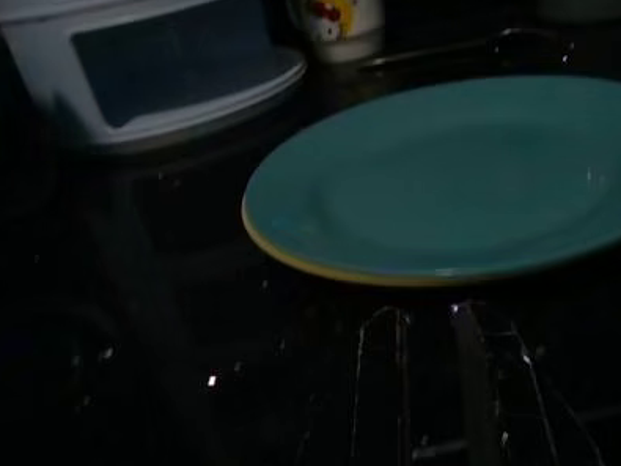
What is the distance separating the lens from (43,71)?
497 millimetres

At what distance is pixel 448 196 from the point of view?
0.31 meters

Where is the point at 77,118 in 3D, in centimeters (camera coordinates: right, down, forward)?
(-17.7, -8.8, 50.5)

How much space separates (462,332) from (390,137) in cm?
30.5

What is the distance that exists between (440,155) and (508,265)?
0.15 metres

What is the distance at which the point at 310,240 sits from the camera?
0.932ft

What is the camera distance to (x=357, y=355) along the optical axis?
0.09 m

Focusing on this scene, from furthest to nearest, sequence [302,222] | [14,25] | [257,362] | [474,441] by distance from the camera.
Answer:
[14,25]
[302,222]
[257,362]
[474,441]

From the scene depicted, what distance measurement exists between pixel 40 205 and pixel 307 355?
0.29m

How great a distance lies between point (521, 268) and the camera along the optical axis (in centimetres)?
21.7

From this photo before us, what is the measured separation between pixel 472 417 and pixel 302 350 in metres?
0.17

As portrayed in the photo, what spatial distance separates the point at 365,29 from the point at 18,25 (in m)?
0.29

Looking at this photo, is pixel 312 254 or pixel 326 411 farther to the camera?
pixel 312 254

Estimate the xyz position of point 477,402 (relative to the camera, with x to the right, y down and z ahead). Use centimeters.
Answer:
(2.1, 2.2, 8.1)

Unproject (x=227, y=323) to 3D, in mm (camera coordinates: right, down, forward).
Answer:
(-34, 37, 270)

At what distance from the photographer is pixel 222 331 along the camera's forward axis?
26.7 centimetres

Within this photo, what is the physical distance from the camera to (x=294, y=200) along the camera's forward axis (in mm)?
326

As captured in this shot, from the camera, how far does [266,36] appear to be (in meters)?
0.64

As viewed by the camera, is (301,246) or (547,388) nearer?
(547,388)

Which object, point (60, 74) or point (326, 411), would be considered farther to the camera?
point (60, 74)

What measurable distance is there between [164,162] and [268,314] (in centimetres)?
24.0

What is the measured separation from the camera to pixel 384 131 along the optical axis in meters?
0.39

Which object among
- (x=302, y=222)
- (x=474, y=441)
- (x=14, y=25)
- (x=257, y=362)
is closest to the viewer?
(x=474, y=441)
